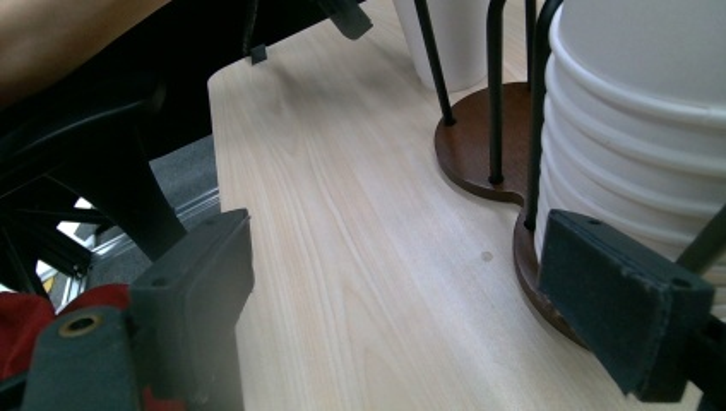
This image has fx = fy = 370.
**How far away does point (413, 41) sit from the point where this was shot? Round it. Reply in plain English.**
The depth is 0.29 meters.

**How far back from the lens is point (148, 201)? Round it. Reply in plain English.**
About 0.47 meters.

**hey which is further back, point (259, 107) or point (617, 315)
Reply in plain English.**
Point (259, 107) is more distant.

**How far away from the viewer does point (19, 232) sit? Round it. Reply in plain English.**
Somewhere near 1.20 meters.

